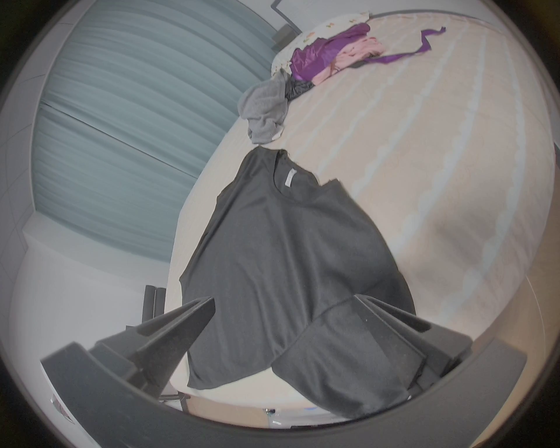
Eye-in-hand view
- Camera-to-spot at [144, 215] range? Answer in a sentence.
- The spot at [144, 215] lies at roughly 153.0 centimetres from the camera.
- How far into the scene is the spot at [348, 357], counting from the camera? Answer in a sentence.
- The distance between the lens and the spot at [348, 357] is 10.6 centimetres.
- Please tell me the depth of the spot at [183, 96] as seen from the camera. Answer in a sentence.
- Along the camera's viewing axis, the spot at [183, 96] is 95.0 centimetres out.
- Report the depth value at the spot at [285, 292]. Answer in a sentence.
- As far as I can tell, the spot at [285, 292] is 18.7 centimetres from the camera.
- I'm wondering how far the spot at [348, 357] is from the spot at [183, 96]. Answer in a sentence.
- The distance of the spot at [183, 96] from the spot at [348, 357] is about 177.3 centimetres.
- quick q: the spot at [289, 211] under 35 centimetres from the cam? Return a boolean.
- True
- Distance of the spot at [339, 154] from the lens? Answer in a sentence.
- The camera sees the spot at [339, 154] at a depth of 20.7 centimetres.
